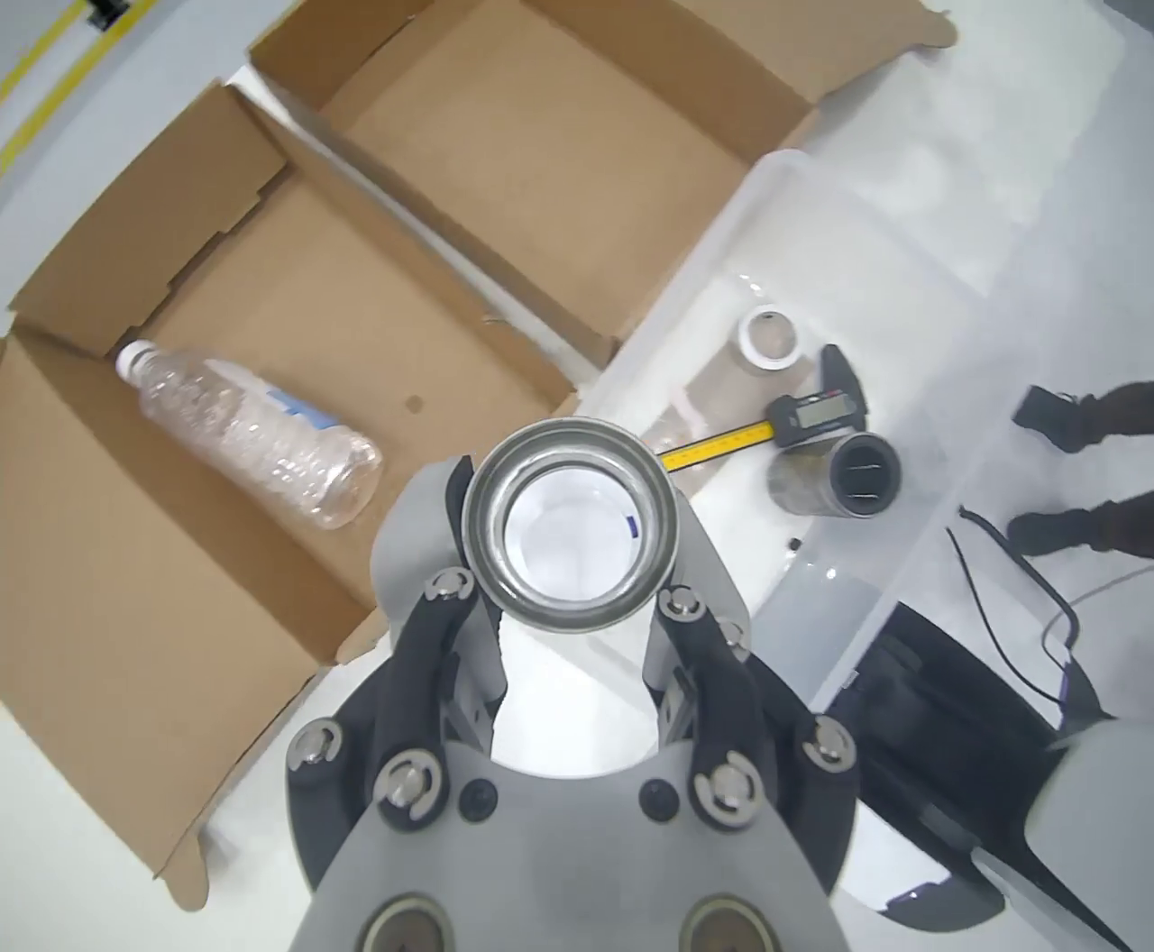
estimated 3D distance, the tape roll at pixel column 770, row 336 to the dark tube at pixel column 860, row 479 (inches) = 5
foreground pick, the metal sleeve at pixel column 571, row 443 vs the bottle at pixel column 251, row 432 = metal sleeve
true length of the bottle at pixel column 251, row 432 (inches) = 7
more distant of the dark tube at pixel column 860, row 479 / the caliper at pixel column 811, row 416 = caliper
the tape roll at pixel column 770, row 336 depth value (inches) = 12
